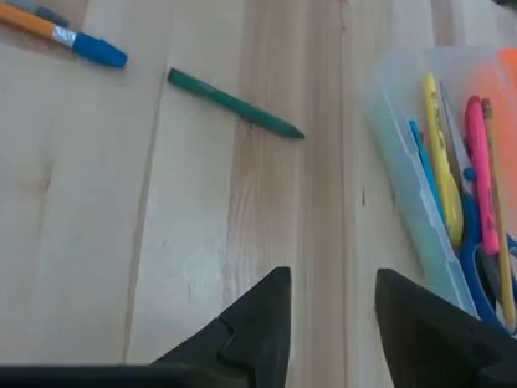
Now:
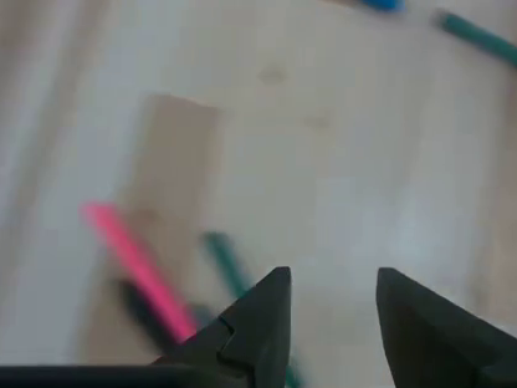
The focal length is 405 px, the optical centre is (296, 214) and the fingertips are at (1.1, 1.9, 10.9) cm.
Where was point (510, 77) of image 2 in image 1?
[240, 128]
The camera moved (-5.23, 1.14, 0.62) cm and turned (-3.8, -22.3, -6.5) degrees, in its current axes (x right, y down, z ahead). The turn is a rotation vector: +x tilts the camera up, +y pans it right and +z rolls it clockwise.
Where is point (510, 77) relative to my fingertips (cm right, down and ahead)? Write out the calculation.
Match in image 1: (240, 128)
Lens distortion: small
With the camera's turn undone = (240, 128) rotated by (3.8, 22.3, 6.5) degrees = (413, 100)
Disparity in x = 413 - 510 = -97 px
Pixels from centre = 413 - 296 = 117 px
Depth = (focal length * move right - pixels from centre * move ahead) / disparity = (405 * (-5.23) - 117 * 0.62) / (-97) = (-2118.15 - 72.54) / (-97) = -2190.69 / (-97) = 22.6 cm
Right of the camera ~ 12.1 cm
Down from the camera ~ -7.7 cm
From the fingertips = (right, down, depth) - fingertips = (12.1, -7.7, 22.6) - (1.1, 1.9, 10.9) = (11.0, -9.6, 11.7) cm
Between the fingers? no
